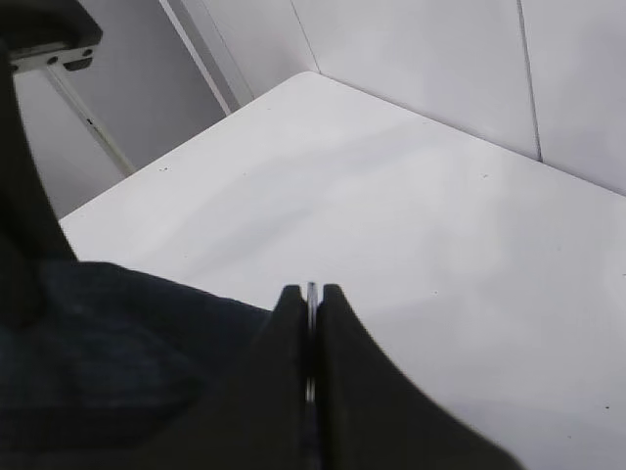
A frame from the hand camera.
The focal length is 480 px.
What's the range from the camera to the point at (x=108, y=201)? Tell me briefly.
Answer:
Maybe 0.750 m.
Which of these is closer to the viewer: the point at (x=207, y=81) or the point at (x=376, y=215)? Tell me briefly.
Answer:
the point at (x=376, y=215)
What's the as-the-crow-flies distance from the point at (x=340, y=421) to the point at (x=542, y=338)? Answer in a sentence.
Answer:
The distance is about 0.292 m.
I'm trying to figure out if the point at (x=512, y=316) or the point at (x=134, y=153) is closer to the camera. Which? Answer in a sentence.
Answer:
The point at (x=512, y=316) is the nearer one.
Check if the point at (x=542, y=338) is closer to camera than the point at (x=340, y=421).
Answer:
no
